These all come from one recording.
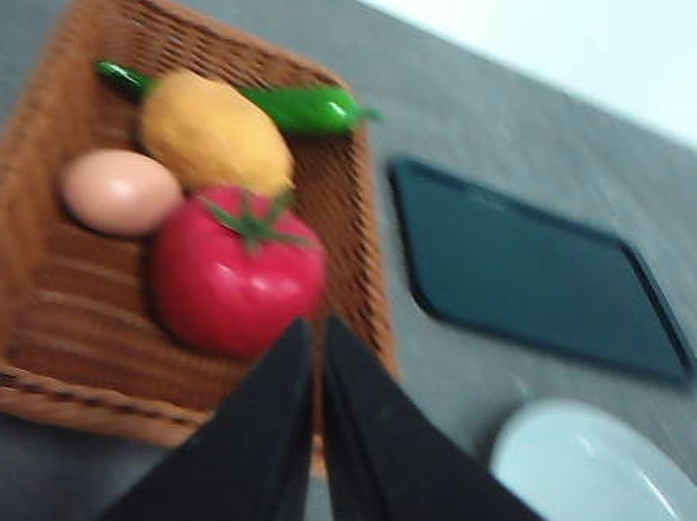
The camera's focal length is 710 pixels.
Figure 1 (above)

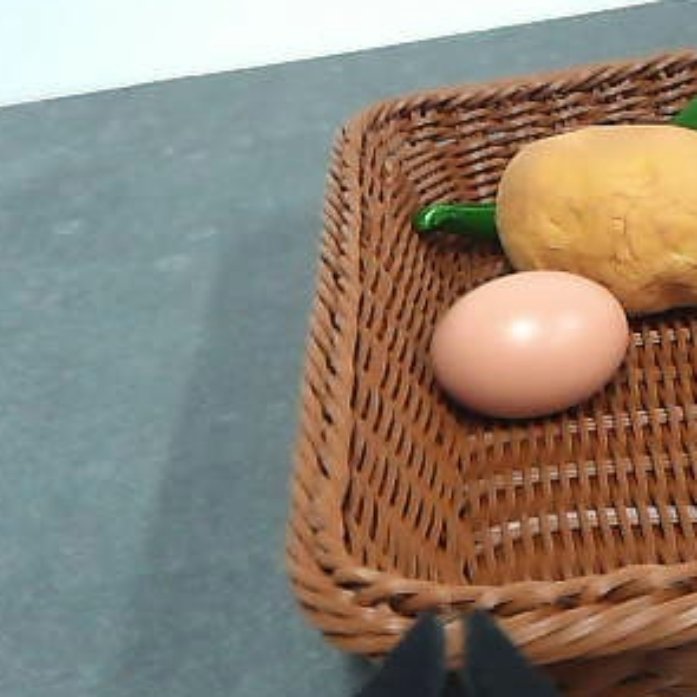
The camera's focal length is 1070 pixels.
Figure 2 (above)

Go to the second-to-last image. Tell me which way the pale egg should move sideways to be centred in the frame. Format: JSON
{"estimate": "right"}
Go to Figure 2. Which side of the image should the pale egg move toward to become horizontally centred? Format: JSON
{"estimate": "left"}
